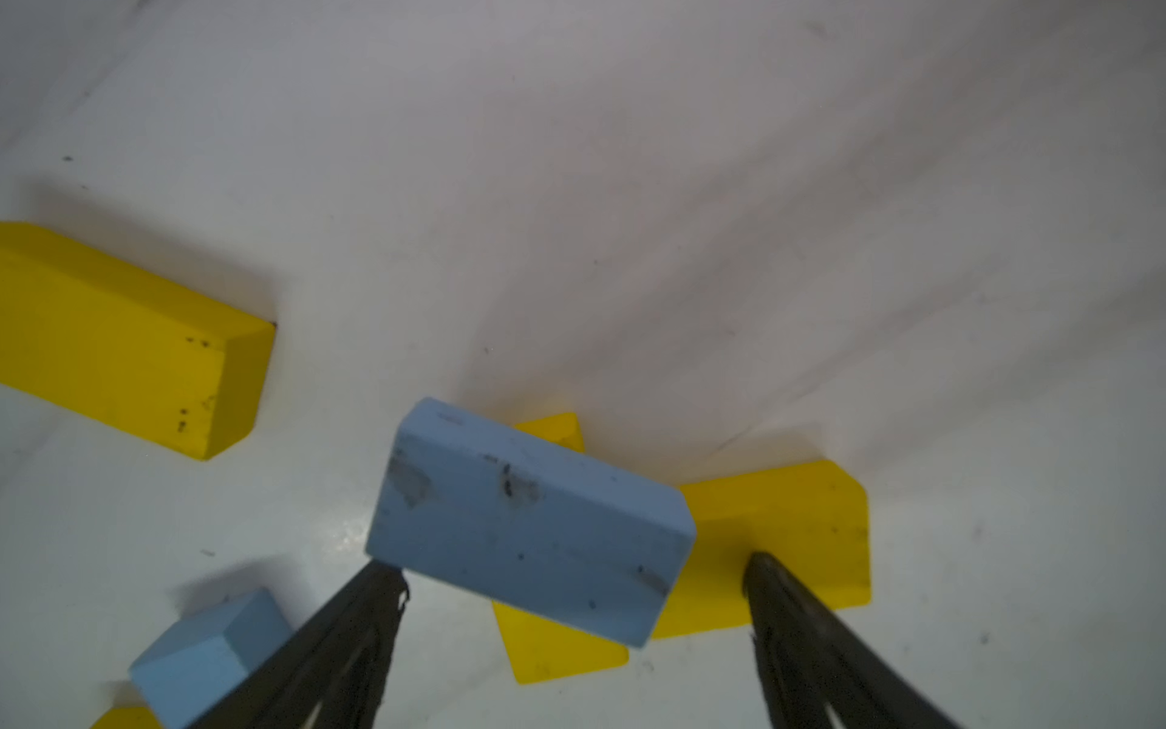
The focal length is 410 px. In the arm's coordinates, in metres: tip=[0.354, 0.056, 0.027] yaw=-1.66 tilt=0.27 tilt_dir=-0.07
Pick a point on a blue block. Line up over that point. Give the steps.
Blue block: at (512, 517)
Where the gripper would land: (572, 531)
Error right in the image ≈ -0.010 m
Error up in the image ≈ 0.026 m
Image right, in the arm's axes = (cos(yaw), sin(yaw)) = (cos(-1.66), sin(-1.66)) = (-0.089, -0.996)
Image up, in the arm's axes = (-sin(yaw), cos(yaw)) = (0.996, -0.089)
Move = error right × image right + error up × image up = -0.010 × (-0.089, -0.996) + 0.026 × (0.996, -0.089) = (0.027, 0.008) m
New position = tip + move = (0.354, 0.056) + (0.027, 0.008) = (0.381, 0.064) m
Distance to move = √(0.027² + 0.008²) = 0.028 m
Lined up before the move (within 0.02 m)? 0.028 ≥ 0.02, so no
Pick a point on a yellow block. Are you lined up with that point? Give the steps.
Yellow block: at (119, 345)
Where the gripper would land: (572, 531)
Error right in the image ≈ -0.098 m
Error up in the image ≈ 0.051 m
Image right, in the arm's axes = (cos(yaw), sin(yaw)) = (cos(-1.66), sin(-1.66)) = (-0.089, -0.996)
Image up, in the arm's axes = (-sin(yaw), cos(yaw)) = (0.996, -0.089)
Move = error right × image right + error up × image up = -0.098 × (-0.089, -0.996) + 0.051 × (0.996, -0.089) = (0.060, 0.093) m
New position = tip + move = (0.354, 0.056) + (0.060, 0.093) = (0.414, 0.149) m
Distance to move = √(0.060² + 0.093²) = 0.111 m
Lined up (within 0.02 m)? 0.111 ≥ 0.02, so no
